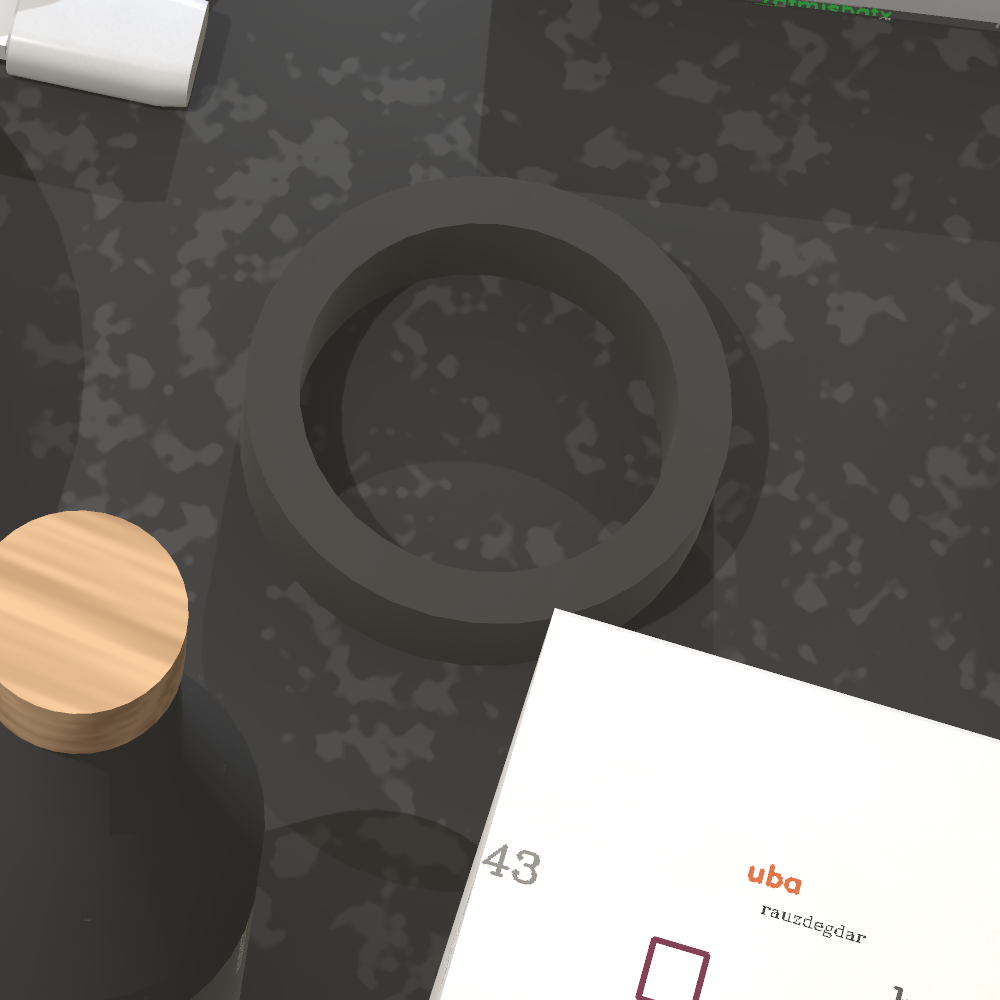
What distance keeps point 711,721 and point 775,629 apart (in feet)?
1.093

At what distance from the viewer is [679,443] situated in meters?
0.799

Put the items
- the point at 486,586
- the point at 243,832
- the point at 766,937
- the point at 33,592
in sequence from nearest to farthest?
the point at 766,937
the point at 33,592
the point at 243,832
the point at 486,586

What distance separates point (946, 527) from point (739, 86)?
0.355ft

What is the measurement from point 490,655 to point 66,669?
0.836 ft

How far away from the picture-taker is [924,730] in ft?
1.584

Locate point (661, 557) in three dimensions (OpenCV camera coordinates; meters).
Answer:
(0.032, 0.011, 0.790)

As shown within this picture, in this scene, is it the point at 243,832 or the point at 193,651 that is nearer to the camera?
the point at 243,832

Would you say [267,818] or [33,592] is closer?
[33,592]

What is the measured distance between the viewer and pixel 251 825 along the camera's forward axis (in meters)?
0.634

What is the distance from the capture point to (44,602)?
0.553 m

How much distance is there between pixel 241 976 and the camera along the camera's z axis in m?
0.697

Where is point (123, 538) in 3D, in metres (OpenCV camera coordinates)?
(-0.052, 0.005, 0.558)

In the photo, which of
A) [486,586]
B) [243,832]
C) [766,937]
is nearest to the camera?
[766,937]

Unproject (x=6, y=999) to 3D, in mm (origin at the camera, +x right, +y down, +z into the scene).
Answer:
(-78, 79, 633)

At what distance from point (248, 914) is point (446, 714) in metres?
0.148

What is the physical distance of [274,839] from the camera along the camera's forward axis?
785mm

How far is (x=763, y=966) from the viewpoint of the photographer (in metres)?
0.469

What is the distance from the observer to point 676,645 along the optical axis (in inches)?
19.06

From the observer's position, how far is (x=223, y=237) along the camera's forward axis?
83.3cm

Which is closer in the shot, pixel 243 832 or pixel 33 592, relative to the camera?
pixel 33 592

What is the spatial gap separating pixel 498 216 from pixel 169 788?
24.2cm

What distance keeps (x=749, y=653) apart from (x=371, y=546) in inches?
3.25
